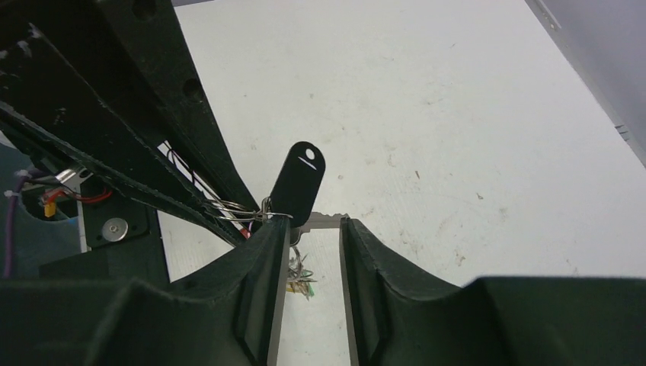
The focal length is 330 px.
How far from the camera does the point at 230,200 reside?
147mm

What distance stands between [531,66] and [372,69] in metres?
0.285

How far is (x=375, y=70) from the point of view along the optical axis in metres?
0.528

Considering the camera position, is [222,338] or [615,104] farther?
[615,104]

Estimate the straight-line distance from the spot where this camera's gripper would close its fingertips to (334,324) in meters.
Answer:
0.280

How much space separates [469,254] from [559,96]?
33.5 cm

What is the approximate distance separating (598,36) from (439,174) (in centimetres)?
40.6

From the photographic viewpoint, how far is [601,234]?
46.3cm

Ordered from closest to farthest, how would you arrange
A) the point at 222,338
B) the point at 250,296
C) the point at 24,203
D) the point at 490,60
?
the point at 222,338 → the point at 250,296 → the point at 24,203 → the point at 490,60

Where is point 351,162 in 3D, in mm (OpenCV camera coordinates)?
(43, -28, 464)

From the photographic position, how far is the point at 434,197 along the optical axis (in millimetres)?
457

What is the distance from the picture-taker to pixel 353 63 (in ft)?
1.734

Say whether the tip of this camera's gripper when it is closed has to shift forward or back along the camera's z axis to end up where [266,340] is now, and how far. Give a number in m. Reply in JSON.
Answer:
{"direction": "back", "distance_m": 0.042}

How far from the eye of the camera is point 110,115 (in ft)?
0.355

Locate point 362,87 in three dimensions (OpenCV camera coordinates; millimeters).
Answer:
(66, -148, 513)

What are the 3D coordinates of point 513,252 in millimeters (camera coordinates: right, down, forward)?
(259, 94, 440)

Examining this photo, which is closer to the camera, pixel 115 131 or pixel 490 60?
pixel 115 131

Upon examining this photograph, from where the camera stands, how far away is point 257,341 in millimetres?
95

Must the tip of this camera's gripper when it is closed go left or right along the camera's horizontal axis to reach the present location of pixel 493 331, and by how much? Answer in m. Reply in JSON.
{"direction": "right", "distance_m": 0.022}

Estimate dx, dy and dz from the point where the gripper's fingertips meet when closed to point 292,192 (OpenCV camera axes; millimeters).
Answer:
(-10, -14, 7)

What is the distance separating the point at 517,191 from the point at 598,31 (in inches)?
13.64

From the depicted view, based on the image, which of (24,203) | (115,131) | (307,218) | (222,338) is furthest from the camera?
(24,203)

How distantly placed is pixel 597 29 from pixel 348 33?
1.419 feet

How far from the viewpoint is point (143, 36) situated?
0.339 ft

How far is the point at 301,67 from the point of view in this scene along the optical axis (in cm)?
51.5

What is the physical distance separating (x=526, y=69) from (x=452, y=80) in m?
0.144
